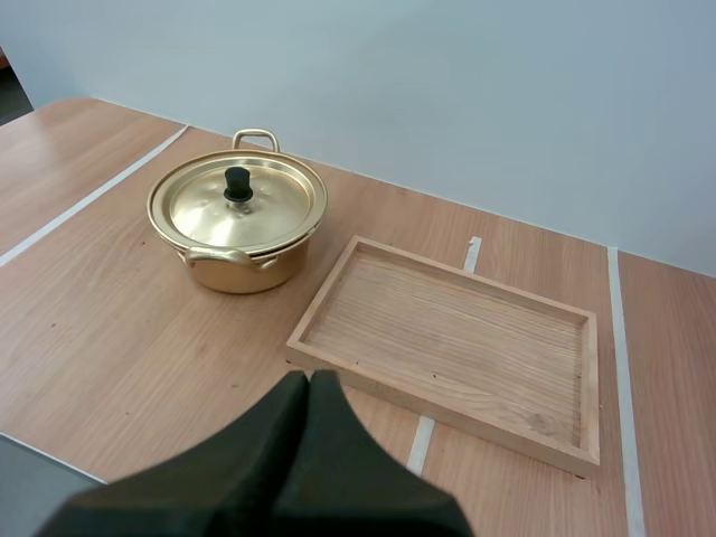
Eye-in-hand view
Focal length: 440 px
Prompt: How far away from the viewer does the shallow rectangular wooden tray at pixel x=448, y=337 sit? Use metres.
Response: It's roughly 0.410 metres from the lens.

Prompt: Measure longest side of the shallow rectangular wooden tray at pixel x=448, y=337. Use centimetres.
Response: Somewhere around 25.9 centimetres.

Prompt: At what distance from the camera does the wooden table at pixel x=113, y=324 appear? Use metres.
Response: The depth is 0.395 metres.

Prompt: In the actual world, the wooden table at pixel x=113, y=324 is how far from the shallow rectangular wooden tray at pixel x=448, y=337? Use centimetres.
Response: approx 31.0 centimetres

